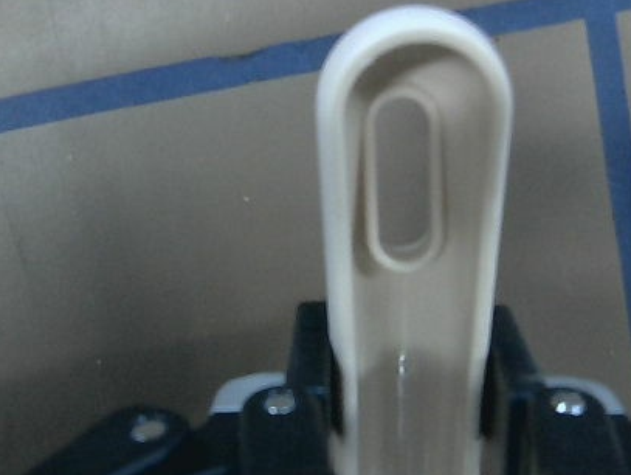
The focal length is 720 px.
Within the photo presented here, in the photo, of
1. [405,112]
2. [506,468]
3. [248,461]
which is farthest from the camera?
[405,112]

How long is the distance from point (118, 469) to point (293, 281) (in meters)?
0.131

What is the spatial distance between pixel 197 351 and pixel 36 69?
99 millimetres

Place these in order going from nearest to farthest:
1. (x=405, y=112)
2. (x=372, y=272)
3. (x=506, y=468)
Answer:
(x=506, y=468) → (x=372, y=272) → (x=405, y=112)

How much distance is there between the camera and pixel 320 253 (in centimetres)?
22.5

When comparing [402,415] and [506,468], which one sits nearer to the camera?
[506,468]

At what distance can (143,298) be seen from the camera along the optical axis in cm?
22.7

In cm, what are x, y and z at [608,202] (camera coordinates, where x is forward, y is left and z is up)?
(22.5, -9.4, 1.1)

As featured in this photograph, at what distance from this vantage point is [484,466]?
16.1 cm

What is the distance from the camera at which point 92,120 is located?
0.716 ft

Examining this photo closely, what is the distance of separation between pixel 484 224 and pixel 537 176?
3.23 inches

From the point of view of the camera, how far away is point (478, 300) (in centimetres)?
14.6

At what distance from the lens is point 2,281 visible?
0.742ft

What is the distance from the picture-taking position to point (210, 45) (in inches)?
8.45

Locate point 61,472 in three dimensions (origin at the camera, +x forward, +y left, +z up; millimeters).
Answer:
(97, 33, -30)

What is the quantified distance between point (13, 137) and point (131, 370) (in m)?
0.080

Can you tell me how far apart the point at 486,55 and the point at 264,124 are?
94 millimetres

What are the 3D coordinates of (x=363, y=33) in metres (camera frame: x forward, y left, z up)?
(0.128, -0.009, 0.037)

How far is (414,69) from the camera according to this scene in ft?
0.472

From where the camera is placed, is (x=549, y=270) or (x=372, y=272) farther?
(x=549, y=270)

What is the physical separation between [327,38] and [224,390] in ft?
0.416

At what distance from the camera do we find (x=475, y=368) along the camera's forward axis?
0.477ft

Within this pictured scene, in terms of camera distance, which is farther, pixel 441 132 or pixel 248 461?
pixel 441 132
